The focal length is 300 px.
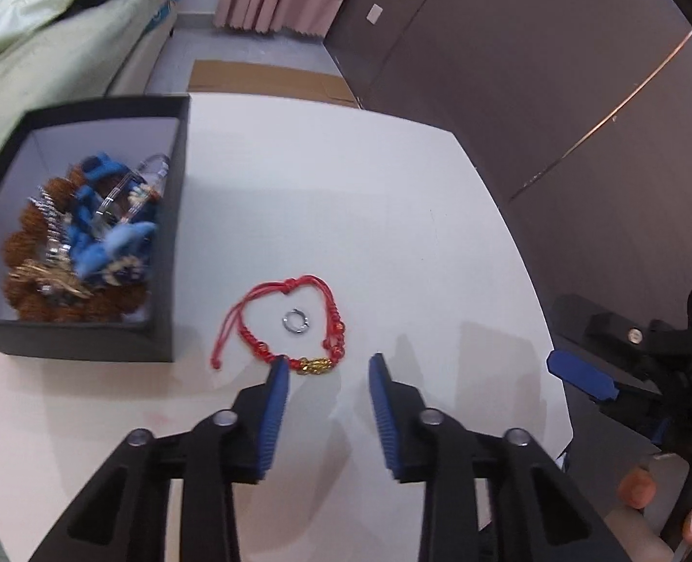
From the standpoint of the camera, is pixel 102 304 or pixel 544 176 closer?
pixel 102 304

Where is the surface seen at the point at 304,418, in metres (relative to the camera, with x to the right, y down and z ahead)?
(-0.019, 0.066, 0.131)

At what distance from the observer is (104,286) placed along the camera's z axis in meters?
0.094

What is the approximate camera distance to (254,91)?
2.909 feet

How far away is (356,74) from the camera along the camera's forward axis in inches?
42.24

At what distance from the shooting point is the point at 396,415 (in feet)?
0.268

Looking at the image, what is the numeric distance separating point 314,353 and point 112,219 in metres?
0.120

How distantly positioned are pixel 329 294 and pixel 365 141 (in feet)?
0.496

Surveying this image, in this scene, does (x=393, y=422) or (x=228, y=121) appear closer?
(x=393, y=422)

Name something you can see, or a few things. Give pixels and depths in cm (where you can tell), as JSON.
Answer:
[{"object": "dark brown wall", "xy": [548, 74]}, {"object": "small silver ring", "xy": [296, 320]}, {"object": "black jewelry box", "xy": [170, 224]}, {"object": "white table", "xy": [330, 206], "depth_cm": 19.1}, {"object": "gold charm", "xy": [313, 366], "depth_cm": 14.0}]

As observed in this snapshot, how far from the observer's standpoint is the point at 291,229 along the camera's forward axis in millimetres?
171

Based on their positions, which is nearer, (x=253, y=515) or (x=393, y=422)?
(x=393, y=422)

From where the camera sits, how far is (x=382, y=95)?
955 mm

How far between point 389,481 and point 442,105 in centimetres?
89.6

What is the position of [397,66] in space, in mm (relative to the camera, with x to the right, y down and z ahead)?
(194, -765, 851)

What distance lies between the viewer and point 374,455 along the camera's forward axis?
0.444ft

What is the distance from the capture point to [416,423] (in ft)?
0.255

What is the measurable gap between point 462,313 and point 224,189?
0.178 metres
